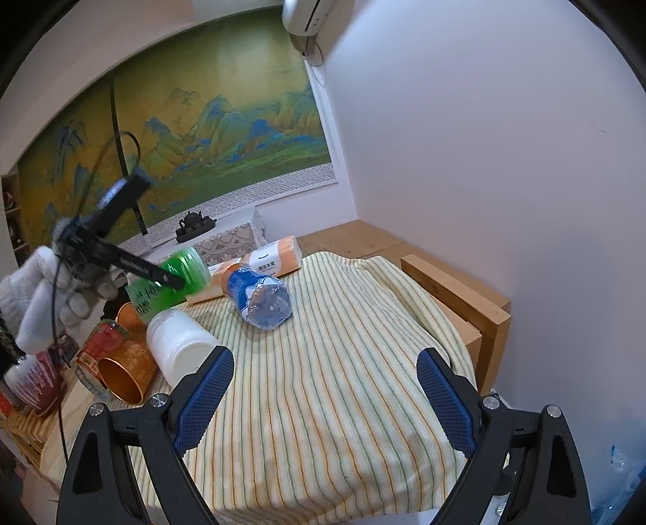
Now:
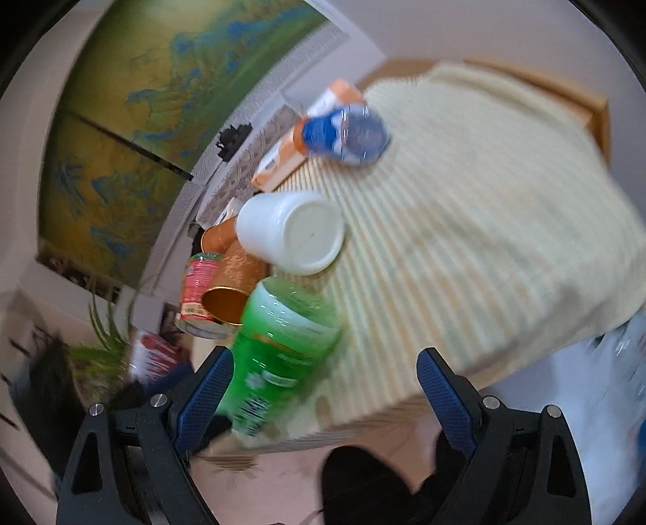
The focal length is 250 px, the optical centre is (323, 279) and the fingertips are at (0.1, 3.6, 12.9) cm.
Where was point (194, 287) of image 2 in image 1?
[98, 346]
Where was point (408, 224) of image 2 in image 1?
[268, 393]
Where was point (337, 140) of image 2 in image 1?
[246, 306]
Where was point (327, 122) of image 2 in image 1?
[244, 287]
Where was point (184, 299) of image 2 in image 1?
[86, 349]
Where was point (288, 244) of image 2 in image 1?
[176, 367]
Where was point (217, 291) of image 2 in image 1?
[112, 363]
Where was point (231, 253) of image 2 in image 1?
[136, 340]
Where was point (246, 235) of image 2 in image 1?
[151, 339]
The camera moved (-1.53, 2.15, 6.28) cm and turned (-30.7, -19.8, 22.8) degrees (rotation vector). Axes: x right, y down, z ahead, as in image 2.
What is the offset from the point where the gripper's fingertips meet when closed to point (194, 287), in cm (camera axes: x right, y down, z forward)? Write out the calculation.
Match in image 1: (98, 346)
Lens distortion: too large to triangulate
Estimated depth ≈ 28.0 cm
Right of the camera ≈ -16.0 cm
Down from the camera ≈ 1.1 cm
Offset = (right, down, depth) - fingertips = (-16.0, 1.1, 28.0) - (0.1, 3.6, 12.9) = (-16.1, -2.5, 15.1) cm
Between the fingers? no
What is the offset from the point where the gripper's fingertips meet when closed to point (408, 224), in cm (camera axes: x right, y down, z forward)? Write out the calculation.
Match in image 1: (268, 393)
Lens distortion: too large to triangulate
Estimated depth ≈ 17.7 cm
Right of the camera ≈ 6.4 cm
Down from the camera ≈ -4.1 cm
Offset = (right, down, depth) - fingertips = (6.4, -4.1, 17.7) - (0.1, 3.6, 12.9) = (6.3, -7.7, 4.8) cm
Between the fingers? no
